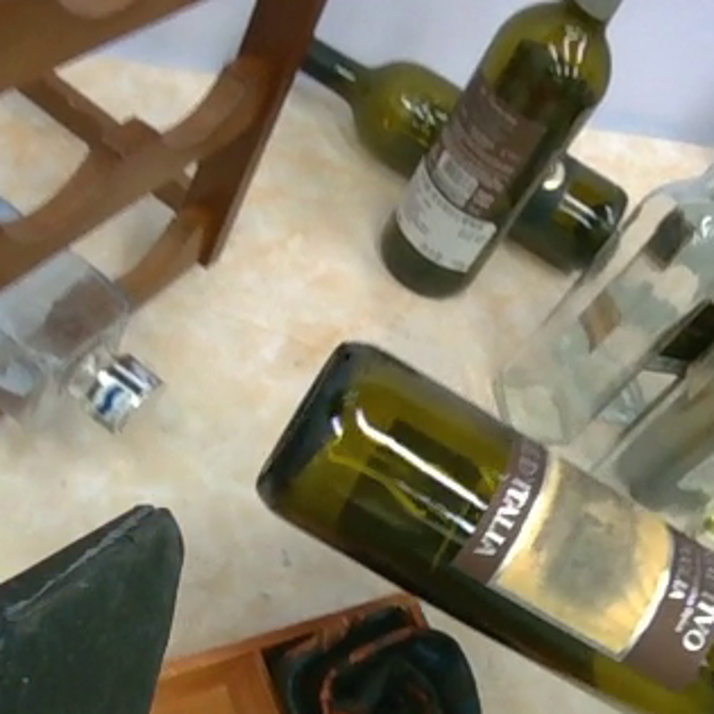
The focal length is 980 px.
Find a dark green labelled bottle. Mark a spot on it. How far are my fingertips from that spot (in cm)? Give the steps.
Where the fingertips would meet: pixel (455, 531), depth: about 14.9 cm
Dark green labelled bottle: pixel (536, 87), depth: about 56.4 cm
Ahead = object depth - fingertip depth = 56.4 - 14.9 = 41.5 cm
Right of the fingertips: about 4.6 cm
Down from the fingertips: about -20.1 cm
Straight-line distance = sqrt(ahead^2 + right^2 + down^2) = sqrt(41.5^2 + 4.6^2 + (-20.1)^2) = 46.3 cm
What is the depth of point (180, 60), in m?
0.713
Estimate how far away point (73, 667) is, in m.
0.110
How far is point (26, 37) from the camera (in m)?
0.299
